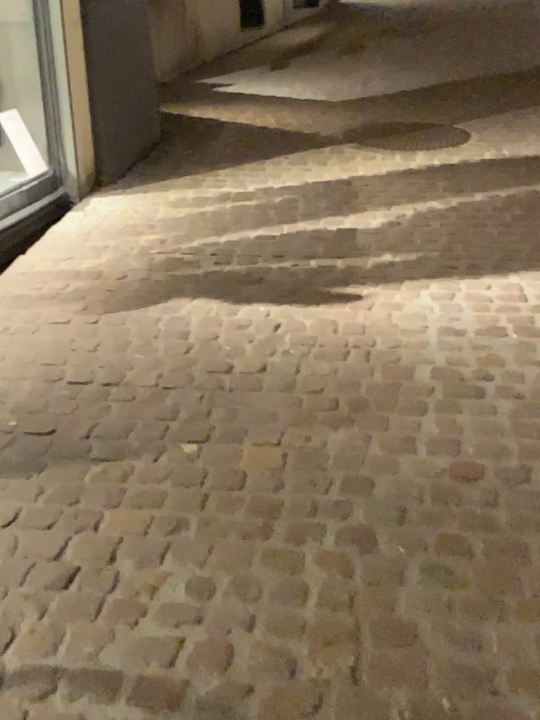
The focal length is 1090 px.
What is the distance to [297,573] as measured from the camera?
7.43ft

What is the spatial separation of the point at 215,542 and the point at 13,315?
1.61 m

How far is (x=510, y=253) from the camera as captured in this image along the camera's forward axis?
13.6 feet

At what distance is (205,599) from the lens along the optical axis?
2192mm

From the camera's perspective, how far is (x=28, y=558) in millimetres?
2358

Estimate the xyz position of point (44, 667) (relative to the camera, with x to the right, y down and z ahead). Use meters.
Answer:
(-0.41, 0.56, 2.02)

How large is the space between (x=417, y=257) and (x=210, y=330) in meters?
1.01

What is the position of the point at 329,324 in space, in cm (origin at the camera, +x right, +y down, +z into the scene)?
(19, -11, 351)

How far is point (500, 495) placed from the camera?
99.2 inches

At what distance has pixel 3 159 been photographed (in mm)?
4885

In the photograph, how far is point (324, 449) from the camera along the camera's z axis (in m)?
2.75

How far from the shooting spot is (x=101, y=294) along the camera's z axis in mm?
3835

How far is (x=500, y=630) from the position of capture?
6.80 ft

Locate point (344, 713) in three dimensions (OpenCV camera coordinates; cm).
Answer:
(13, 60, 187)
